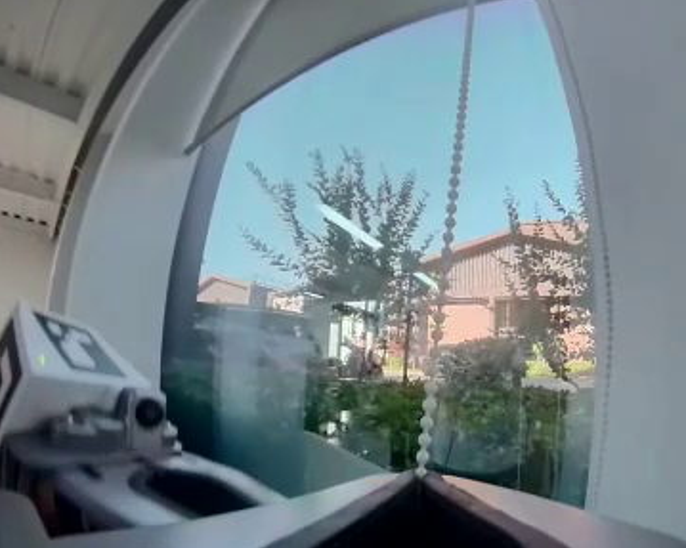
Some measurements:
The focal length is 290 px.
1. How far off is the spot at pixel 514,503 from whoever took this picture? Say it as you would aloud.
six centimetres
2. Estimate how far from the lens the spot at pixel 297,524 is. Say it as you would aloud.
six centimetres
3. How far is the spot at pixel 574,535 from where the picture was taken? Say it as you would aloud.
four centimetres
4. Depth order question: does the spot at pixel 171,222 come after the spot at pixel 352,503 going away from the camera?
yep
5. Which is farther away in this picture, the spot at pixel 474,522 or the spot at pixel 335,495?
the spot at pixel 335,495
